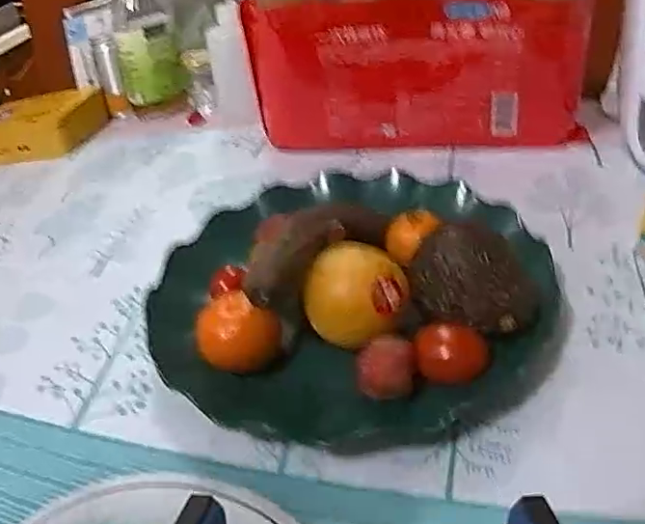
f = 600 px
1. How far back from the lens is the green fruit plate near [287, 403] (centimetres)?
29.0 cm
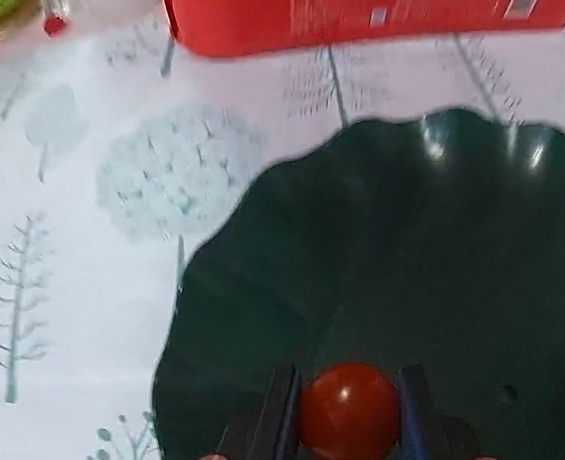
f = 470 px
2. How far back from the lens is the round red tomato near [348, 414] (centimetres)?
10.1 cm
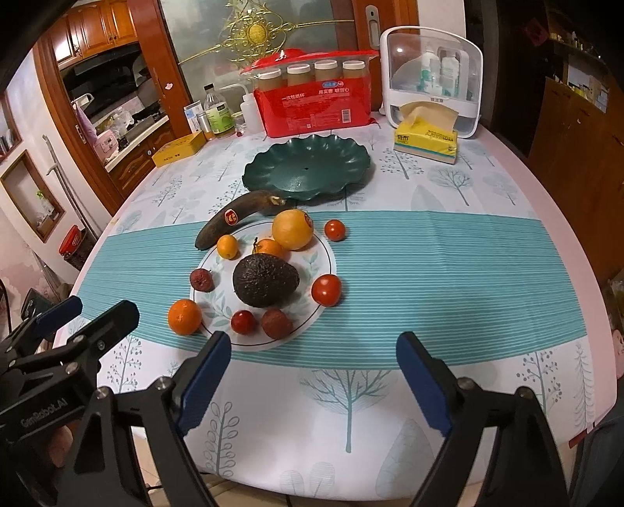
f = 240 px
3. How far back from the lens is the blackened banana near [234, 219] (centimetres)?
34.2 cm
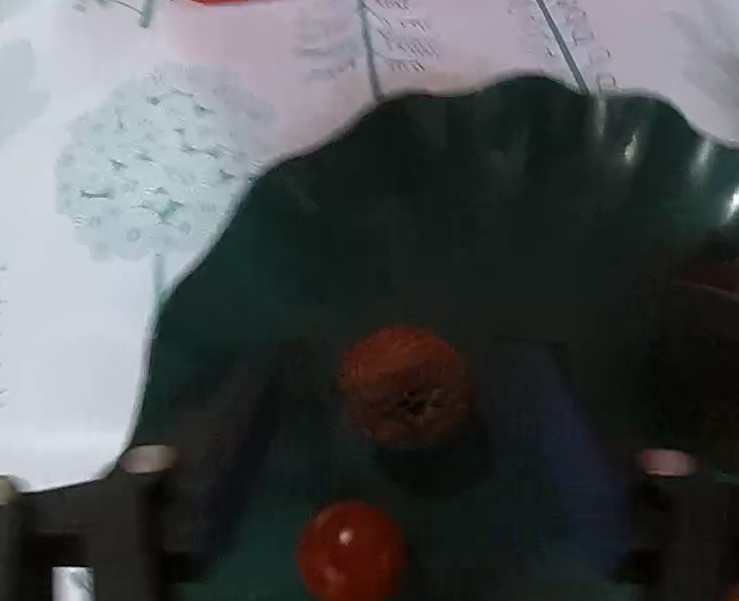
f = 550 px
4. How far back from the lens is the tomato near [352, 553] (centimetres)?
11.7 cm
